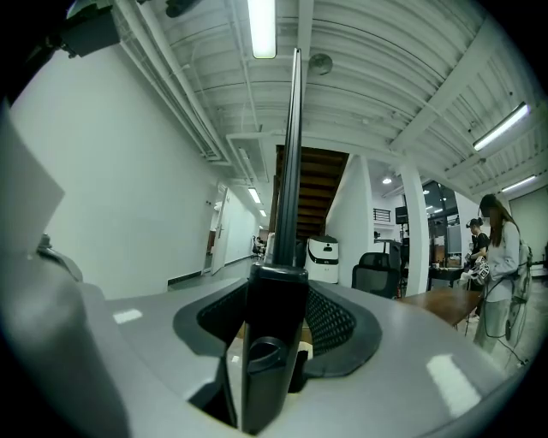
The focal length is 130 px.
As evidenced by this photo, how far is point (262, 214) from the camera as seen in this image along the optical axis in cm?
452.7

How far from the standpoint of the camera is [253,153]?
2.392 m

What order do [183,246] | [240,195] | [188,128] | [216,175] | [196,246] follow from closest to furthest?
[188,128] < [183,246] < [196,246] < [216,175] < [240,195]

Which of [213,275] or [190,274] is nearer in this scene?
[190,274]

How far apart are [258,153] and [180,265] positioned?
2.487m

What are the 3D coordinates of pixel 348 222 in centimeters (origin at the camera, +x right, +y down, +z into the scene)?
(125.3, 8.2, 202.3)

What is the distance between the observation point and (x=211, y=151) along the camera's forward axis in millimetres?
2066

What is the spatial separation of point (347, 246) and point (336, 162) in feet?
4.917

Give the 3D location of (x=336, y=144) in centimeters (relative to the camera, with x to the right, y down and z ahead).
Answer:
(88.5, -107.5, 162.9)

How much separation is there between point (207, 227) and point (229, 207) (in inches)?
36.54

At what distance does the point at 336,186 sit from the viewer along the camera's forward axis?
2.395 m

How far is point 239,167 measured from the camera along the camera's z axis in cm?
279.6

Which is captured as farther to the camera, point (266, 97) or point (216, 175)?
point (216, 175)

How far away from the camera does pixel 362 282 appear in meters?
1.099

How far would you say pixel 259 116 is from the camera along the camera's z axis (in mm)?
1585

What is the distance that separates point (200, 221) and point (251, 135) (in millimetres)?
1797

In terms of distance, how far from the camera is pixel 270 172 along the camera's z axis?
272.0 cm

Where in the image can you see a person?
(498,256)
